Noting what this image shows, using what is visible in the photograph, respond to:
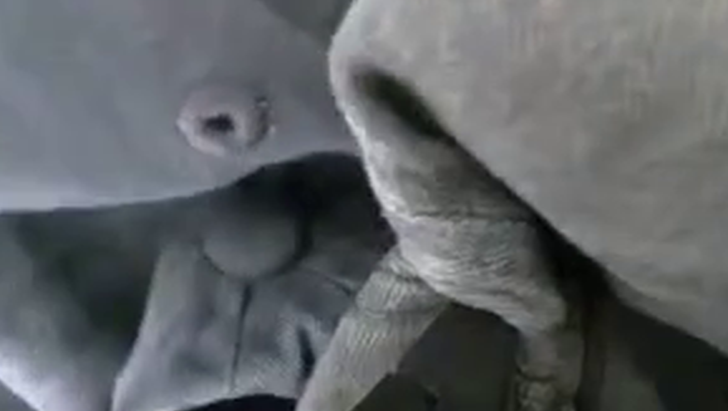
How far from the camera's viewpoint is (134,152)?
4.46 inches

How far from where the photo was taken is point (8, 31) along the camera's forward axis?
10.9 centimetres

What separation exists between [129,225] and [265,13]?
0.048 m

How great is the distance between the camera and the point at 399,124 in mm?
80

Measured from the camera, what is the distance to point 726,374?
71 mm

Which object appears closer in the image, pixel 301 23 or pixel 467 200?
pixel 467 200

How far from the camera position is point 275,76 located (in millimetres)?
109

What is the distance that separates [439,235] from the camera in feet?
0.275

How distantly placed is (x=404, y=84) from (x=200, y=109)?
40mm

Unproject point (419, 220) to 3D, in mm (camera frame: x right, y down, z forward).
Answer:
(6, 1, 83)

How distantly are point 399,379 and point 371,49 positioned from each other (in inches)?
1.20

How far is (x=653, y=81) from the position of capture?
0.067 meters

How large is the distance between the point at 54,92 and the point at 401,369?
0.208 ft

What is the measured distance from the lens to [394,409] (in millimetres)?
69

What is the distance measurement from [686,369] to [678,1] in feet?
0.109

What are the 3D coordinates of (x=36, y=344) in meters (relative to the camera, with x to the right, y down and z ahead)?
(-0.051, 0.022, 0.138)

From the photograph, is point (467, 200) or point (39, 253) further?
point (39, 253)

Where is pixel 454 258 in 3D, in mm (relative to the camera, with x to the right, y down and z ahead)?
(10, 5, 85)

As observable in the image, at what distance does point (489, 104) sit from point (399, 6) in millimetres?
13

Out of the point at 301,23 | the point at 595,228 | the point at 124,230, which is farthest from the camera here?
the point at 124,230

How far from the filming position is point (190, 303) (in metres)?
0.131

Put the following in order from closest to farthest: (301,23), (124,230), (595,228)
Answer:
1. (595,228)
2. (301,23)
3. (124,230)

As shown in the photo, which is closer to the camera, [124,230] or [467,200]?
[467,200]
